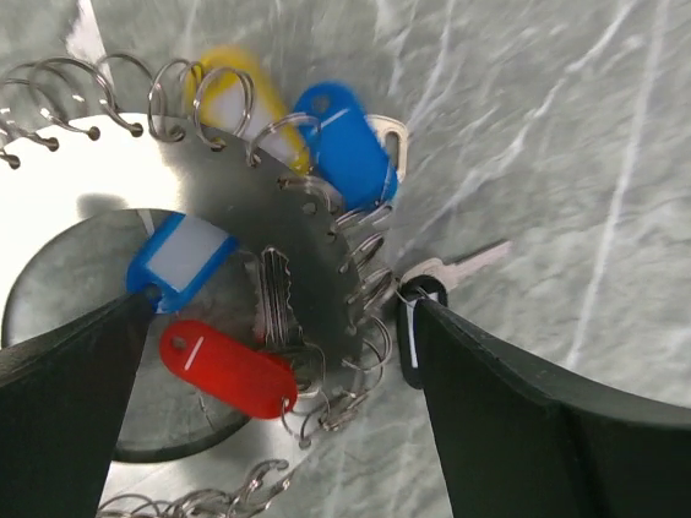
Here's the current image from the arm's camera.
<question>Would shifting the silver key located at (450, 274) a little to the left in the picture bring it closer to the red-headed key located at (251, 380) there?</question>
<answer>yes</answer>
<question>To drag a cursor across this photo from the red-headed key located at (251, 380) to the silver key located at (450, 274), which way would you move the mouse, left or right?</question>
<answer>right</answer>
